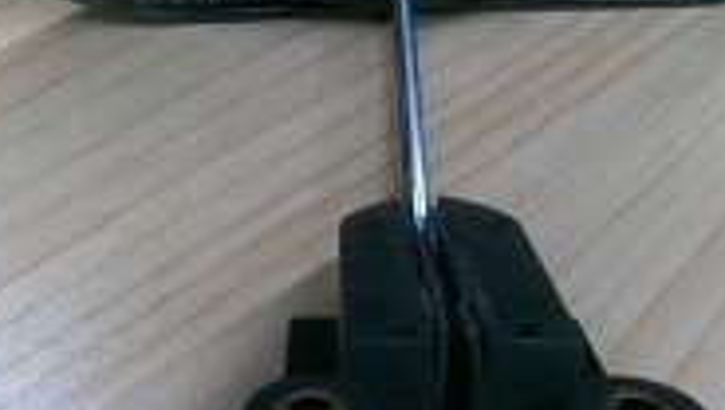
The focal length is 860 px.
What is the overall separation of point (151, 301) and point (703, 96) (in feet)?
0.284

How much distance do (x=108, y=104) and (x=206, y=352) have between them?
0.152ft

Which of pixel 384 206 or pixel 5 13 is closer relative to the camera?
pixel 384 206

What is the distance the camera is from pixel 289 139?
0.130 m

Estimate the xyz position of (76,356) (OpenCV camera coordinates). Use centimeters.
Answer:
(-3.8, 2.0, 11.1)

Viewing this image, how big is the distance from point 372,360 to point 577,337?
0.018 m

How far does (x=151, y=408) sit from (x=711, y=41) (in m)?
0.100

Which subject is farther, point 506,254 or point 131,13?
point 131,13

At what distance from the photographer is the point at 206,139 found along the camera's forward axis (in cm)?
13.0

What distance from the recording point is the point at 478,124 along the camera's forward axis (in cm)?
13.0

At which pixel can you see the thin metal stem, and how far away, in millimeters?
(407, 65), 109 millimeters

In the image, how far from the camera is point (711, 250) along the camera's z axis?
0.382 ft

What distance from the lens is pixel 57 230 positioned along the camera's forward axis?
12.2 centimetres

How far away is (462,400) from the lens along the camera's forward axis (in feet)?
0.259

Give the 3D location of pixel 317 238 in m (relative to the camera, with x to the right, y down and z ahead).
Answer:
(-0.006, 0.005, 0.120)

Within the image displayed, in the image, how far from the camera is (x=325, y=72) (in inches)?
5.38

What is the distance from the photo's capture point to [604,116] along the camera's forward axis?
0.130 m
